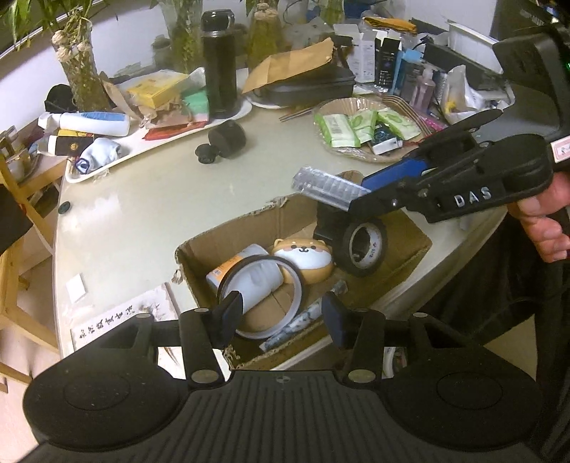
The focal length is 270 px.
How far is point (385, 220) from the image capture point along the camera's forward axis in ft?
0.97

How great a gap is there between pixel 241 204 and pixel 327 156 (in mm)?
185

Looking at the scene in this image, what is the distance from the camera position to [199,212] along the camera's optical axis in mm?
368

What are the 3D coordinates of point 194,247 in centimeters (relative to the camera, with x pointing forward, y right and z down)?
(25.4, -8.8, 1.0)

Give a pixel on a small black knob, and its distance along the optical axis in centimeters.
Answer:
(205,157), 40.9 centimeters

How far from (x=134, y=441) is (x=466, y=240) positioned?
45.8cm

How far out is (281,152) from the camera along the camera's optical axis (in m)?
0.45

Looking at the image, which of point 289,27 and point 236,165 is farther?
point 289,27

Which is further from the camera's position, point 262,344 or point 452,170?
point 262,344

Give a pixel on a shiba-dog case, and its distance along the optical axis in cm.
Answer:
[305,256], 27.5 cm

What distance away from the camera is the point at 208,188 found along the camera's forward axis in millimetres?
396

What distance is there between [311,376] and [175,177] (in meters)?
0.42

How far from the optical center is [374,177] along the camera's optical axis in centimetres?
20.9

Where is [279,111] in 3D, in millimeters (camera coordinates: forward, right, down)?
(550, -7, -284)

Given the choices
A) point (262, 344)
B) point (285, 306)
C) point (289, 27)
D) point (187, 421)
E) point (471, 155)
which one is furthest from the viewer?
point (289, 27)

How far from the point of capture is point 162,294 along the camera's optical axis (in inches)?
11.42

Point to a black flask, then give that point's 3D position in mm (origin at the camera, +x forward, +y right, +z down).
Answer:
[219, 71], at (439, -125, -327)

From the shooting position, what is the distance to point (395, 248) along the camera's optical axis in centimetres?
29.7

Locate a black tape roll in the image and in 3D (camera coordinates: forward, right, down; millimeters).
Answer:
(362, 246), at (310, 96, 11)

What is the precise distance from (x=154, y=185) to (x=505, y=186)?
17.83 inches

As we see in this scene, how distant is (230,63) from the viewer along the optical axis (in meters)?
0.44

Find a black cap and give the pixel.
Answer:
[228,139]

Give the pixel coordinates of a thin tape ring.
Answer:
(262,281)
